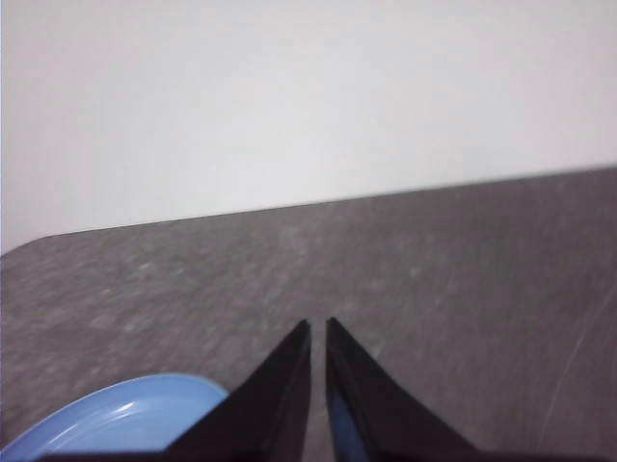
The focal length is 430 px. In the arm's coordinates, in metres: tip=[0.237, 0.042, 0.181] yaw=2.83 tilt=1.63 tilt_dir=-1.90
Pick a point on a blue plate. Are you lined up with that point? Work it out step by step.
Blue plate: pixel (138, 414)
Going straight down, the gripper lands: below the picture
Error right in the picture ~ -0.182 m
Error up in the picture ~ 0.179 m
Picture right, in the arm's axes = (cos(yaw), sin(yaw)) = (cos(2.83), sin(2.83)) = (-0.952, 0.307)
Picture up, in the arm's axes = (-sin(yaw), cos(yaw)) = (-0.307, -0.952)
Move = error right * picture right + error up * picture up = -0.182 * (-0.952, 0.307) + 0.179 * (-0.307, -0.952) = (0.118, -0.226) m
Goal = tip + move = (0.237, 0.042) + (0.118, -0.226) = (0.355, -0.184) m
Distance to move = sqrt(0.118**2 + (-0.226)**2) = 0.255 m
Lined up (within 0.02 m)? 0.255 >= 0.02, so no
